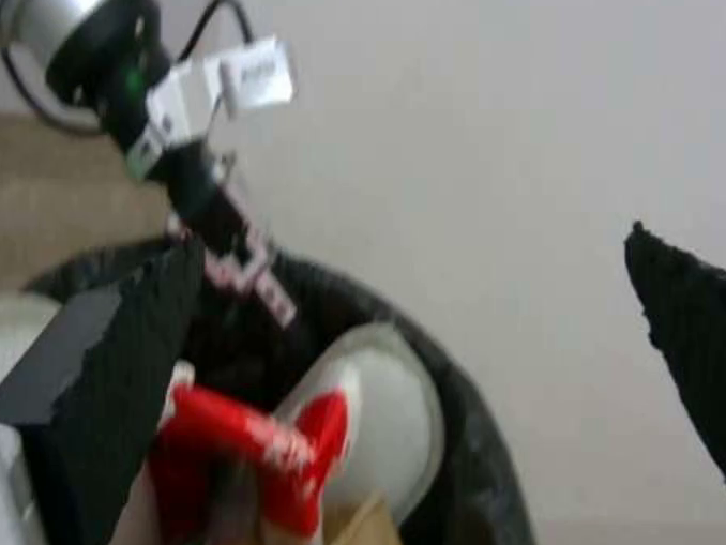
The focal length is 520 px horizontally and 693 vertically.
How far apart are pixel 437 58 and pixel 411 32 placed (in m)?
0.06

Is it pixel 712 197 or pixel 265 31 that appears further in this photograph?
pixel 265 31

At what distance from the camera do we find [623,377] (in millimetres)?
553

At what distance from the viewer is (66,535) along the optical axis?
0.253 feet

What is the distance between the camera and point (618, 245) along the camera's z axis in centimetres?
54.9

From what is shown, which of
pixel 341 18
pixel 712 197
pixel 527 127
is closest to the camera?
pixel 712 197

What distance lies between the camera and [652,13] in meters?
0.52

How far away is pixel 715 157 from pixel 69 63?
0.54 meters

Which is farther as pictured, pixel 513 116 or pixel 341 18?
pixel 341 18

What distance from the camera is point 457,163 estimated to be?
682mm

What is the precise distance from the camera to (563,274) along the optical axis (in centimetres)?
59.3

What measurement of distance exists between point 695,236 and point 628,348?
0.11 meters

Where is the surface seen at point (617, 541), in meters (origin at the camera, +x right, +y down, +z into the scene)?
(0.274, 0.217, 0.557)

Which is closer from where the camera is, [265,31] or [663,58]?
[663,58]

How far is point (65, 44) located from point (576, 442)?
1.839 feet

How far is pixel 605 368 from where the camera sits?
1.856ft

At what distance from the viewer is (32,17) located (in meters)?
0.32

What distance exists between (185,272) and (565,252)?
21.44 inches

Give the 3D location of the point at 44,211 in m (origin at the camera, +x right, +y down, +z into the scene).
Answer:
(-0.545, -0.079, 0.903)

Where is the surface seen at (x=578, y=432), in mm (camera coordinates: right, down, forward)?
(245, 136, 587)

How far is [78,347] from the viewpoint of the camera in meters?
0.08

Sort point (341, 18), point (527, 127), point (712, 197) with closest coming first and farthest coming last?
1. point (712, 197)
2. point (527, 127)
3. point (341, 18)

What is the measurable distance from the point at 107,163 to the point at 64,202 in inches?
5.27
